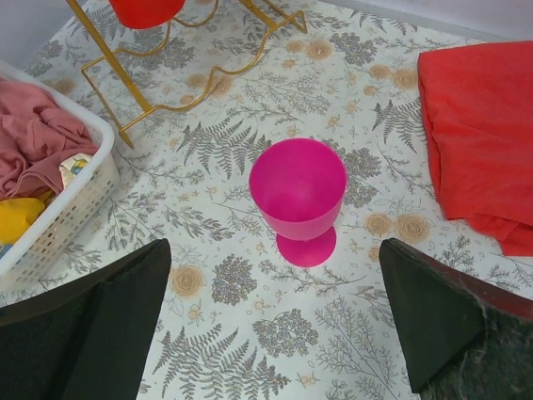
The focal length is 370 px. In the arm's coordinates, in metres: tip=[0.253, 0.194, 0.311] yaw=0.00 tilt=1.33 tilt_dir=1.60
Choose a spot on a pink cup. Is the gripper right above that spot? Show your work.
Pink cup: at (298, 179)
Going straight down, the gripper lands at: (313, 331)
Error right in the picture ≈ -0.005 m
Error up in the picture ≈ 0.141 m
Picture right, in the arm's axes = (cos(yaw), sin(yaw)) = (cos(0.00), sin(0.00)) = (1.000, 0.000)
Picture up, in the arm's axes = (-sin(yaw), cos(yaw)) = (0.000, 1.000)
Move = error right × picture right + error up × picture up = -0.005 × (1.000, 0.000) + 0.141 × (0.000, 1.000) = (-0.005, 0.141) m
Goal = tip + move = (0.253, 0.194) + (-0.005, 0.141) = (0.248, 0.335) m
Length of the move = √((-0.005)² + 0.141²) = 0.141 m
Lined up (within 0.02 m)? 0.141 ≥ 0.02, so no
